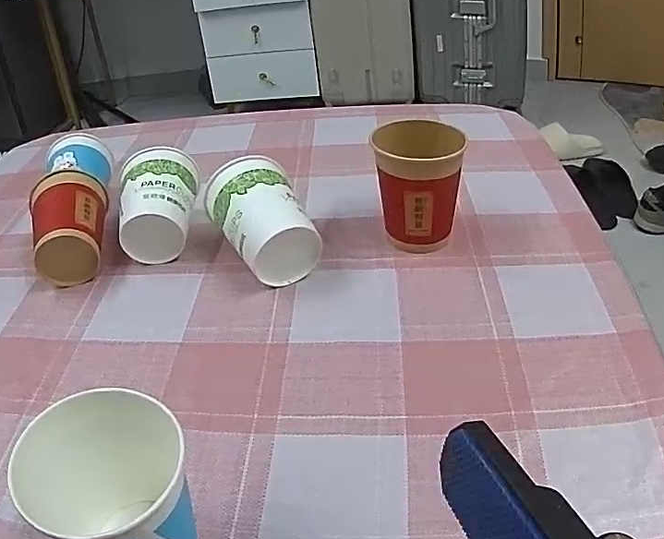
> Please report the distance between the lens and the blue cup at [108, 486].
[1] 5 in [2] 9 in
2
> Estimate the true distance between the spot at pixel [500, 181] and the spot at pixel [97, 401].
[1] 30 in [2] 17 in
2
> Of the spot at pixel [480, 181] and the spot at pixel [138, 430], which has the smaller depth?
[1] the spot at pixel [138, 430] [2] the spot at pixel [480, 181]
1
> nearer the camera? the spot at pixel [406, 532] or the spot at pixel [53, 55]
[1] the spot at pixel [53, 55] [2] the spot at pixel [406, 532]
2
